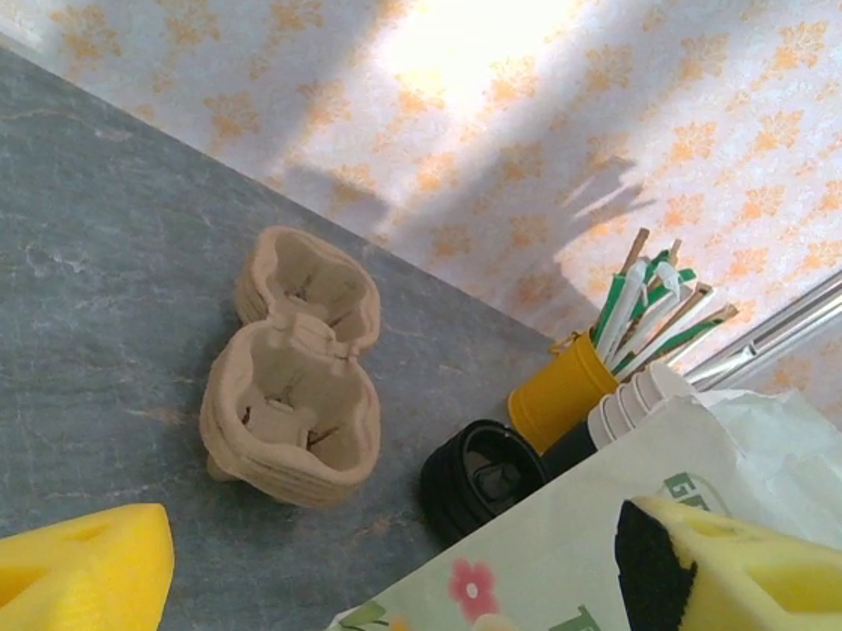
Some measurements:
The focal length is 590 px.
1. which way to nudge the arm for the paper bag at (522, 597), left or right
right
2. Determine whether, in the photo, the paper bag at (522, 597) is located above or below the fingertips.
below
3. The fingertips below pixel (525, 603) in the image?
no
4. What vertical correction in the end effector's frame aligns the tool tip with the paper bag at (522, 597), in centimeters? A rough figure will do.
down 11 cm
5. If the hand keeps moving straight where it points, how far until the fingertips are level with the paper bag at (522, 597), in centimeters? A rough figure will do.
7 cm
